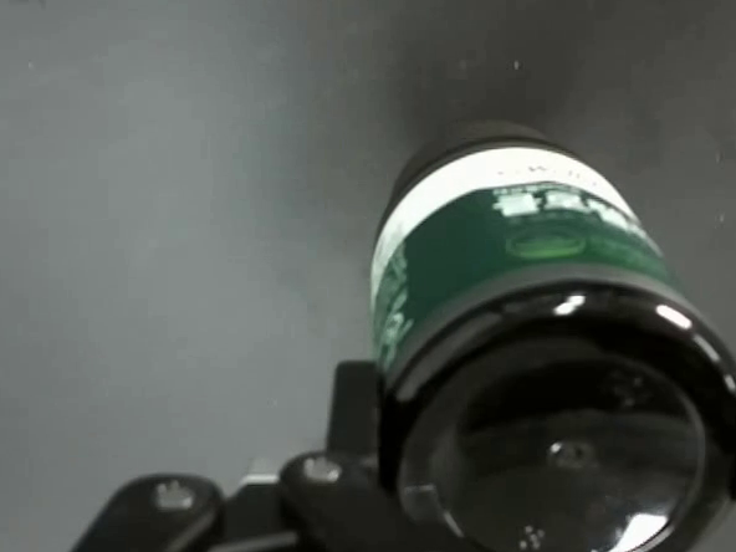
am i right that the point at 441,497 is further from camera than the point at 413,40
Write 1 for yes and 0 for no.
0
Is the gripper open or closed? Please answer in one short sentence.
It cannot be determined with certainty from this view, as the gripper is only partly visible.
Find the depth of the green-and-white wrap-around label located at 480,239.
16.2 cm
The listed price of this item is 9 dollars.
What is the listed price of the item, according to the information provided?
9 dollars
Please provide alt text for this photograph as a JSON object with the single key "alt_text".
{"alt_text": "A dark bottle with a green and white label lies on a plain grey surface beside black gripper parts, its base facing the camera."}
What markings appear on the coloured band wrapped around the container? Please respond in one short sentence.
The band bears pale, blurred lettering and a lighter green oval shape on a dark green background.
